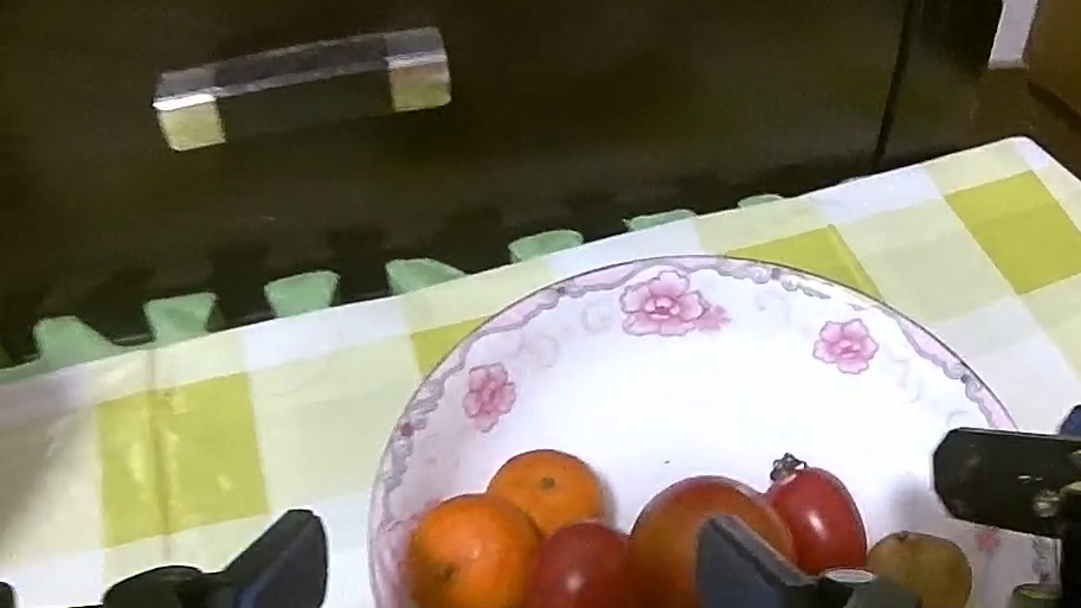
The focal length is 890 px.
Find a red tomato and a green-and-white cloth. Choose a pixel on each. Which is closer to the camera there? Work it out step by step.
Red tomato: at (581, 600), depth ≈ 19.0 cm
Green-and-white cloth: at (82, 477), depth ≈ 26.5 cm
Comparison: 19.0 < 26.5
Answer: red tomato
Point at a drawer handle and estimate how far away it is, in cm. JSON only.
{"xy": [358, 75], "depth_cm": 26.0}
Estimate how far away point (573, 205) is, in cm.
33.7
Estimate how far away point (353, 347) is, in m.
0.302
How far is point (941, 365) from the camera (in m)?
0.249
